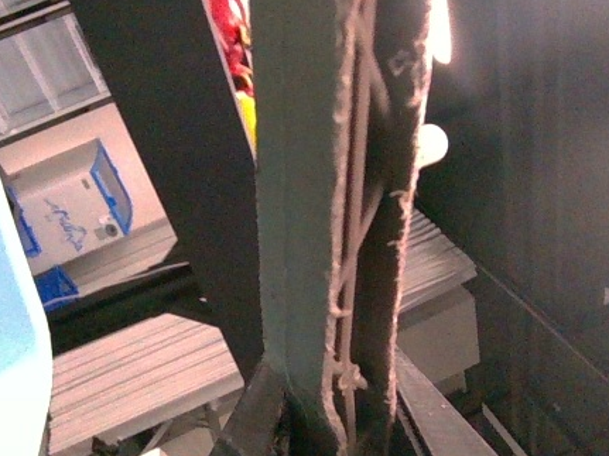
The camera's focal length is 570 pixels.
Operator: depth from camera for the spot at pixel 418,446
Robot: Depth: 7.6 centimetres.
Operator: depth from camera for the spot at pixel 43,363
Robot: Depth: 25.8 centimetres.
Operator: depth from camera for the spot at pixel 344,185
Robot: Depth: 6.4 centimetres.
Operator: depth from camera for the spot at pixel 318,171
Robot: Depth: 6.4 centimetres.
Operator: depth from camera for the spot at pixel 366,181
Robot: Depth: 6.7 centimetres.
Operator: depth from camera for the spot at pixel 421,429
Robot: Depth: 7.6 centimetres.
